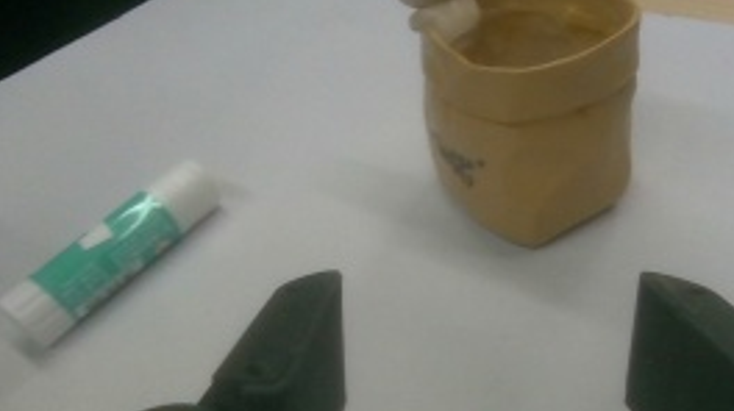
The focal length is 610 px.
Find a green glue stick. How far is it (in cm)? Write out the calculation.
Location: (54, 298)
Endpoints: (20, 325), (206, 176)
Size in pixels = √((206 - 20)² + (325 - 176)²) = 238 px
Physical size ≈ 9.5 cm
Distance = focal length · physical size / size in pixels = 610 · 9.5 / 238 = 24.3 cm
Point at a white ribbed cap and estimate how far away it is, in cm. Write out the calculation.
Location: (184, 190)
Endpoints: (169, 173), (205, 215)
Size in pixels = √((205 - 169)² + (215 - 173)²) = 55 px
Physical size ≈ 2.4 cm
Distance = focal length · physical size / size in pixels = 610 · 2.4 / 55 = 26.6 cm
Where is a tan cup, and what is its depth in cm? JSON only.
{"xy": [529, 84], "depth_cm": 18.2}
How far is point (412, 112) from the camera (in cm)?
31.6
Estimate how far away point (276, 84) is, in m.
0.361
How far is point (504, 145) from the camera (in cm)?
20.1
